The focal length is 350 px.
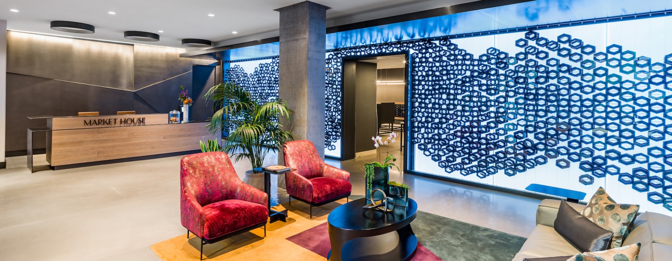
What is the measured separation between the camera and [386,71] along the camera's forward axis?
1625 cm

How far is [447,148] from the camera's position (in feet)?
21.2

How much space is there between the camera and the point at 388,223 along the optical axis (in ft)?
10.2

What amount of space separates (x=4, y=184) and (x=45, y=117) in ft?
9.42

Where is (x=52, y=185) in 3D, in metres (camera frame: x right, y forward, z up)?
(-4.69, 5.85, -0.91)

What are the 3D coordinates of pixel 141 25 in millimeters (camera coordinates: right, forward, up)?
(-4143, 7520, 2236)

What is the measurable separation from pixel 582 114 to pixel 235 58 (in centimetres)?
943

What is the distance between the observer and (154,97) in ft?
35.0

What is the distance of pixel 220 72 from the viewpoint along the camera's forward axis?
12.2 m

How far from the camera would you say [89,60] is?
31.3 feet

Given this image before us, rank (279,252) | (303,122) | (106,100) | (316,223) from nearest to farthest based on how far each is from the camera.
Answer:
(279,252) → (316,223) → (303,122) → (106,100)

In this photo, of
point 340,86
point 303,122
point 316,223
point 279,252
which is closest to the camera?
point 279,252

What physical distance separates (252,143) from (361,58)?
4.24m

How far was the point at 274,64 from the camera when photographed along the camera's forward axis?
33.0ft

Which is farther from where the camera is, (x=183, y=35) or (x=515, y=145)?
(x=183, y=35)

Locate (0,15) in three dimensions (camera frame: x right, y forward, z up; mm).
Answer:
(-6333, 6672, 2167)

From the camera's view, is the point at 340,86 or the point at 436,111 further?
the point at 340,86

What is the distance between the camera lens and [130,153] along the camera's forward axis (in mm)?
8000

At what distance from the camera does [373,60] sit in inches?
365

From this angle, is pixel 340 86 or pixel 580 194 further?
pixel 340 86

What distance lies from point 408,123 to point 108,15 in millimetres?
6055

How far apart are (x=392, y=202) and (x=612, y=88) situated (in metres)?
3.71

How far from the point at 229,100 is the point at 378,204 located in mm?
2859
